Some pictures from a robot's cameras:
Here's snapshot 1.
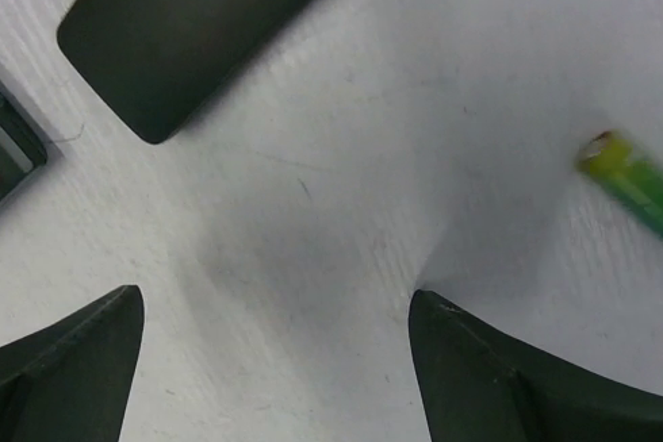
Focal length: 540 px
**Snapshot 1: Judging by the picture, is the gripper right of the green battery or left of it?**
left

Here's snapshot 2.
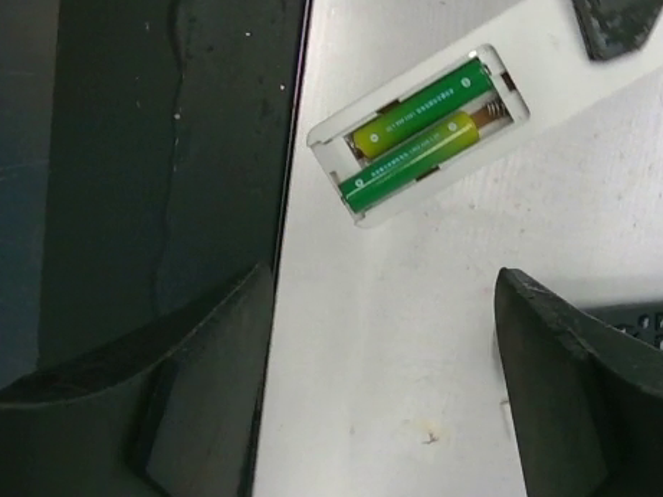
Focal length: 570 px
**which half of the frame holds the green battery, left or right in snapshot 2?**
right

